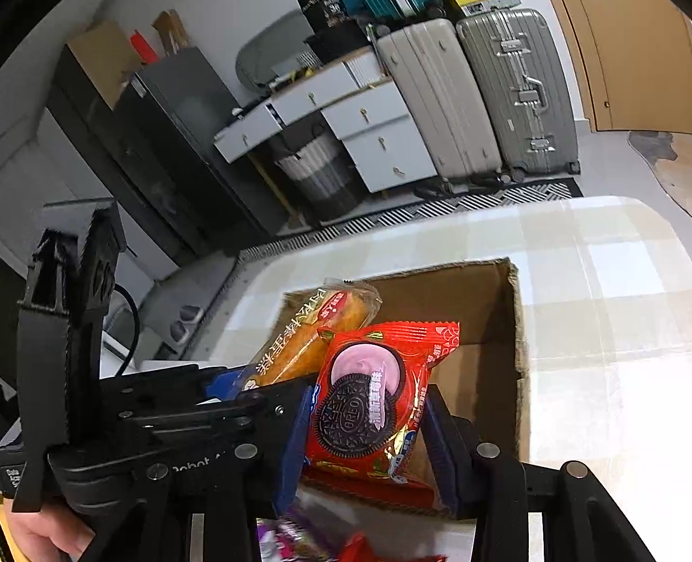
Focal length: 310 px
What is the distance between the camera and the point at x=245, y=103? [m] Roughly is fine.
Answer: It's 1.94 m away.
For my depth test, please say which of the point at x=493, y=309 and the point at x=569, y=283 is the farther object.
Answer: I'd go with the point at x=569, y=283.
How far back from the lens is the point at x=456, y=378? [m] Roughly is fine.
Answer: 0.27 m, roughly.
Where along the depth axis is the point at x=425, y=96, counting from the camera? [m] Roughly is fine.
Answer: Estimated at 1.07 m.
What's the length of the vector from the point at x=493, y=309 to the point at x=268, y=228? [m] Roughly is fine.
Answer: About 2.09 m apart.
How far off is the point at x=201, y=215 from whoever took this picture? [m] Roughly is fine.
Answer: Maybe 2.28 m.
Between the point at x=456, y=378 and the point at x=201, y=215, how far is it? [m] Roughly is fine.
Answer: roughly 2.47 m
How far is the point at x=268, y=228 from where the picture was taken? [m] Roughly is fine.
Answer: It's about 2.16 m away.
